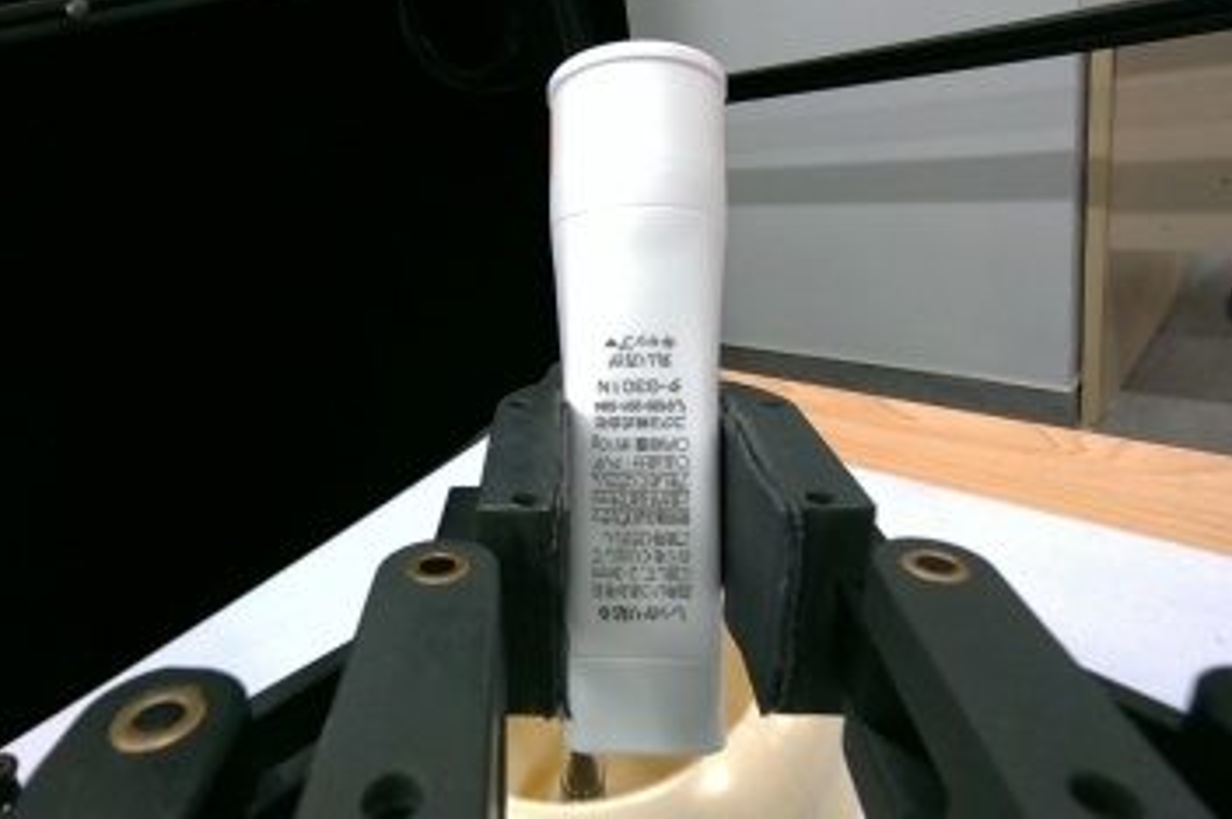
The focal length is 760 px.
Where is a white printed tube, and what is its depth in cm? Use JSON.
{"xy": [638, 89], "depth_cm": 8.9}
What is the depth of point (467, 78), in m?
1.33
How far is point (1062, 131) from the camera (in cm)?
112.7
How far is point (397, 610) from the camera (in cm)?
6.2
